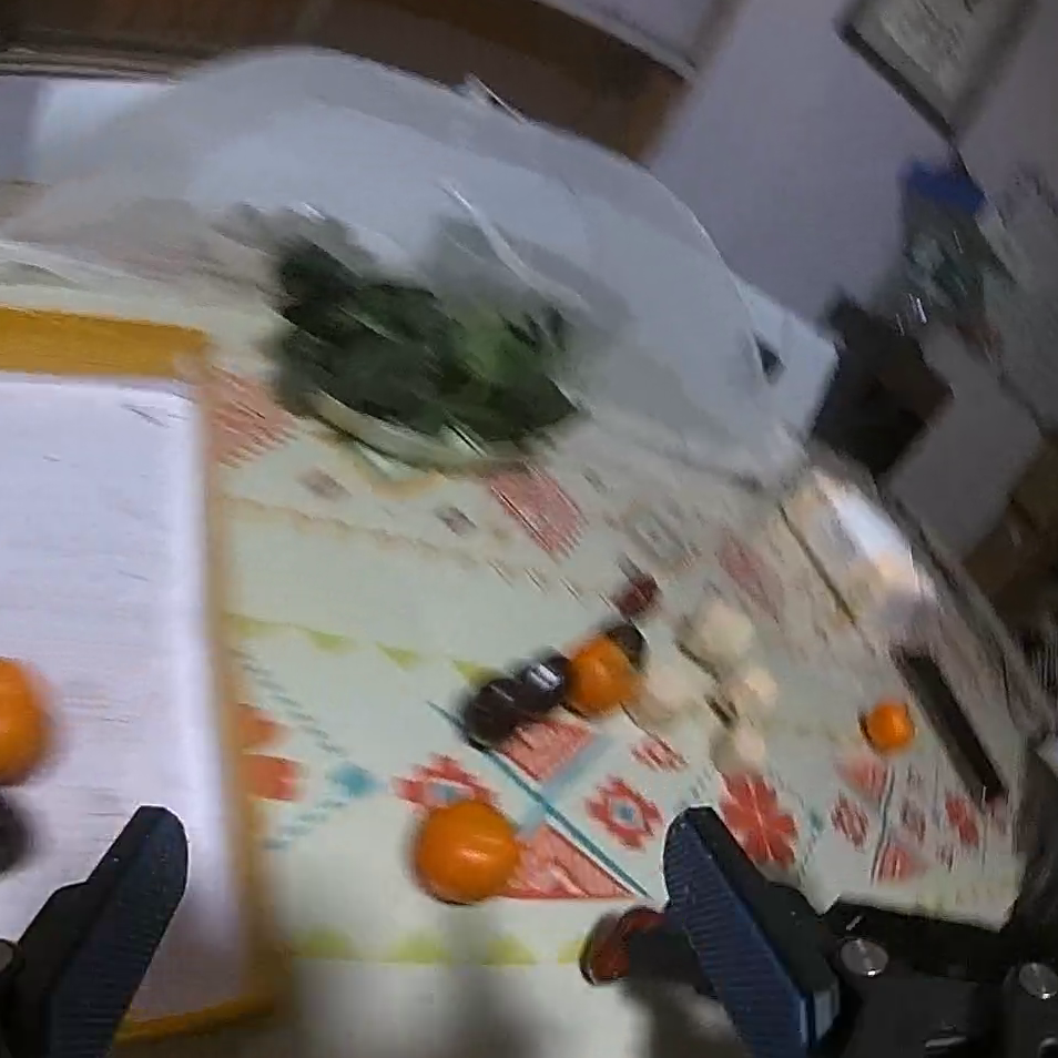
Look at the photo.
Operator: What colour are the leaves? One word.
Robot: Green
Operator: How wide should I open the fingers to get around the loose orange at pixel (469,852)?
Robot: 3.5 centimeters.
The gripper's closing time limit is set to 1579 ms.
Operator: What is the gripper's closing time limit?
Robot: The closing time limit is 1579 ms.
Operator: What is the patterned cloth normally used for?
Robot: It is normally used to cover and protect a table.
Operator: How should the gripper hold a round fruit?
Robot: Gently, without squeezing hard.
